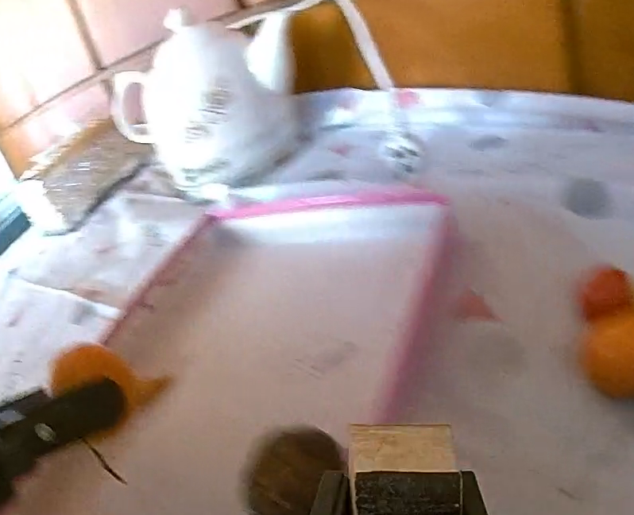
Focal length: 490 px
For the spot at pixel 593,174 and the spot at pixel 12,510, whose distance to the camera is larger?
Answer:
The spot at pixel 593,174.
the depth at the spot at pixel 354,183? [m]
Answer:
Approx. 0.359 m.
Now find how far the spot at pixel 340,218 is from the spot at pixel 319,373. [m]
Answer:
Approx. 0.121 m.
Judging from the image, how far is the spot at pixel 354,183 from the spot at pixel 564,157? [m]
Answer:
Approx. 0.164 m.
